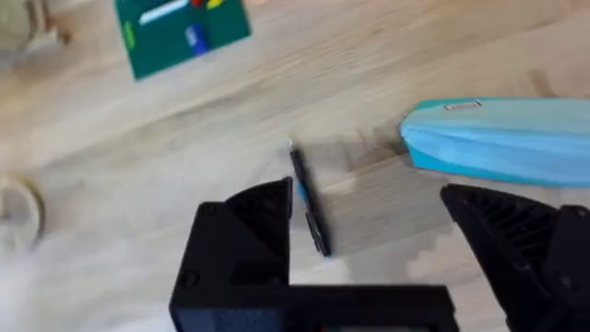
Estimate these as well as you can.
Prompt: Depth to the bag @ (503,140), please. Give it in cm.
Response: The camera depth at the bag @ (503,140) is 29.3 centimeters.

Prompt: Point (351,53) is how far from the camera? Give it in cm.
Response: From the lens, point (351,53) is about 40.6 centimeters away.

Prompt: Depth ordering question: point (480,100) in front of point (99,265) relative to the camera? True or false?
Response: true

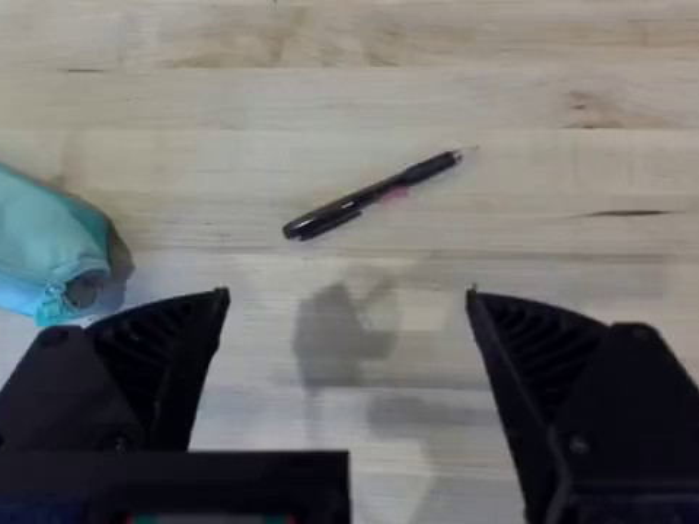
Prompt: Depth to point (481,451), please. Give it in cm.
Response: The camera depth at point (481,451) is 35.8 centimeters.

Prompt: The pen @ (372,195) is how far from the camera? Give it in cm.
Response: From the lens, the pen @ (372,195) is about 36.7 centimeters away.

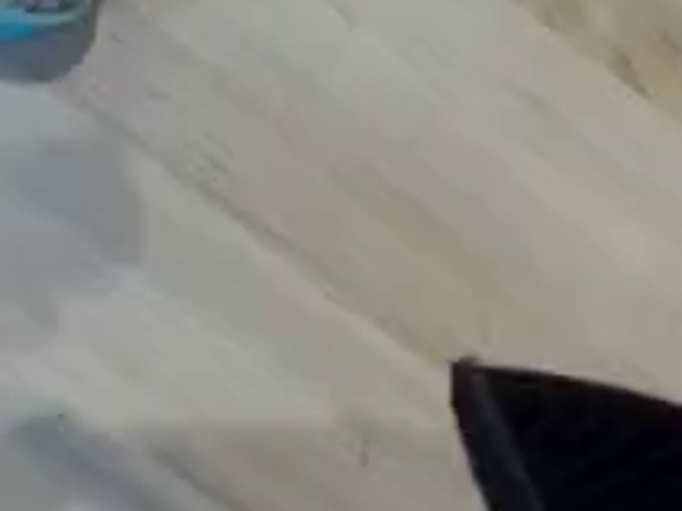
Prompt: Depth to point (379,392), please. Give it in cm.
Response: The camera depth at point (379,392) is 45.3 centimeters.

Prompt: Point (576,46) is how far from the camera? Give it in cm.
Response: From the lens, point (576,46) is about 48.7 centimeters away.

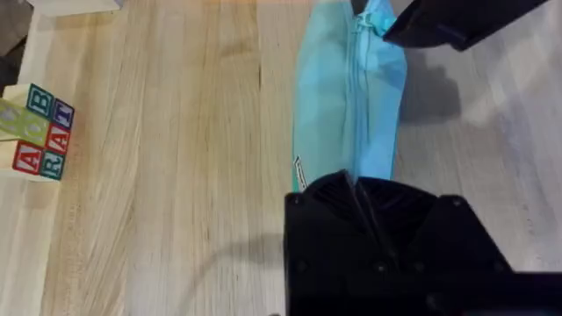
Prompt: Depth to point (241,269), please. Give it in cm.
Response: The camera depth at point (241,269) is 29.6 centimeters.

Prompt: The bag @ (350,105) is how far from the camera? Give it in cm.
Response: From the lens, the bag @ (350,105) is about 23.8 centimeters away.

